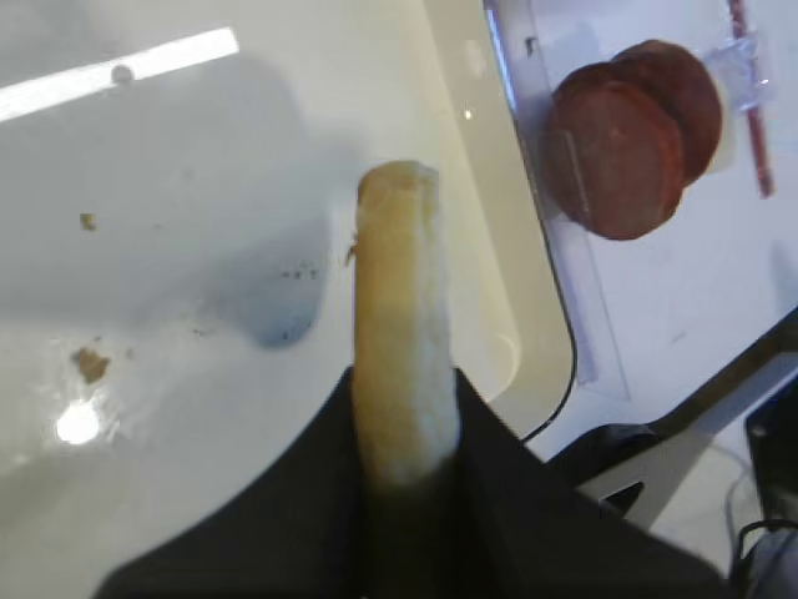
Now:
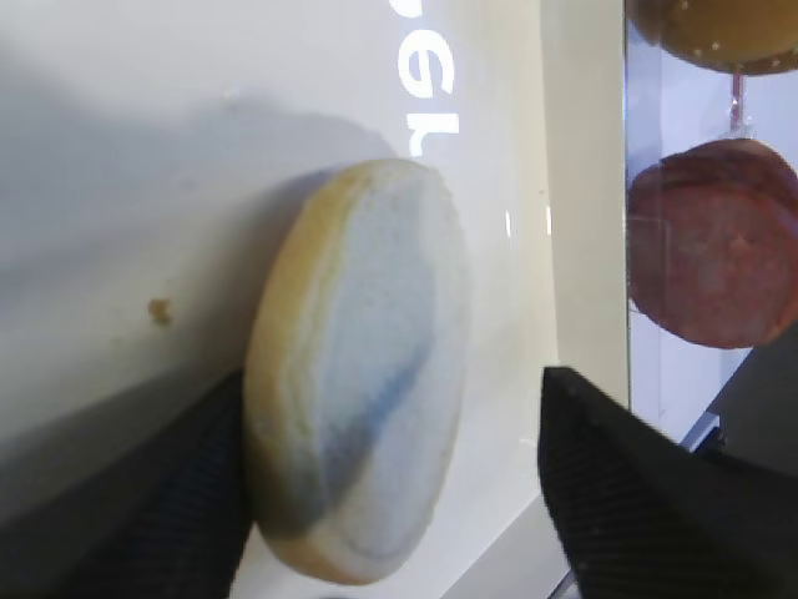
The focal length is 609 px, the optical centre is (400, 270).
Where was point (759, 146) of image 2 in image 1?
[661, 46]
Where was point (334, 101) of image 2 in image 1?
[202, 69]
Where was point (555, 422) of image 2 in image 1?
on the gripper
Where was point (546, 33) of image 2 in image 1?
out of view
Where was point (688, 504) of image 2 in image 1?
on the gripper
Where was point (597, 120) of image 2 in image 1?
[471, 51]
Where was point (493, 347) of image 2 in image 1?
hidden
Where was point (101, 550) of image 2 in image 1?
on the gripper
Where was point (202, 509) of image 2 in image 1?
on the gripper
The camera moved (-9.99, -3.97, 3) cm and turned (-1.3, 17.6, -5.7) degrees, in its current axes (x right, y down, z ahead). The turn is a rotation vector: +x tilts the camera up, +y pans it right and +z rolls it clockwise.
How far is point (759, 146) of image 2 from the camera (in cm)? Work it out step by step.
In image 1: (661, 46)
Lens distortion: small
Corrected for the turn = (661, 46) rotated by (1.3, -17.6, 5.7) degrees = (481, 65)
Disparity in x = 481 - 759 = -278 px
Pixels from centre = 481 - 400 = 81 px
Depth = (focal length × move right - pixels from centre × move ahead) / disparity = (609 × (-9.99) - 81 × 3) / (-278) = (-6083.91 - 243) / (-278) = -6326.91 / (-278) = 22.8 cm
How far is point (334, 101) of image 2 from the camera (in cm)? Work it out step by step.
In image 1: (202, 69)
Lens distortion: small
Corrected for the turn = (202, 69) rotated by (1.3, -17.6, 5.7) degrees = (-11, -13)
Disparity in x = -11 - 334 = -345 px
Pixels from centre = -11 - 400 = -411 px
Depth = (focal length × move right - pixels from centre × move ahead) / disparity = (609 × (-9.99) - (-411) × 3) / (-345) = (-6083.91 - (-1233)) / (-345) = -4850.91 / (-345) = 14.1 cm
